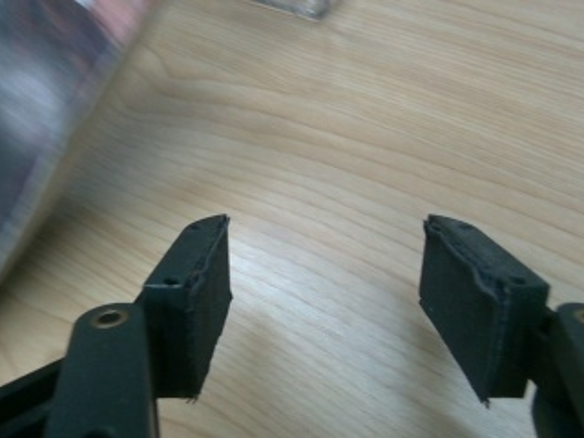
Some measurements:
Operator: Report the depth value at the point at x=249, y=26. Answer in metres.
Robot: About 0.199 metres
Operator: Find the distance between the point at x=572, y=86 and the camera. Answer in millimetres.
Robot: About 155 millimetres
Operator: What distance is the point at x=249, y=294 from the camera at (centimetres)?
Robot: About 13.3 centimetres
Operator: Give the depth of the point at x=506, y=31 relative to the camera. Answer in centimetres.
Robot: About 17.5 centimetres
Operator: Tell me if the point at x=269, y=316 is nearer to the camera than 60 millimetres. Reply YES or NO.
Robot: NO
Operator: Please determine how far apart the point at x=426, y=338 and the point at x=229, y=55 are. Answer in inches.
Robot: About 6.0 inches
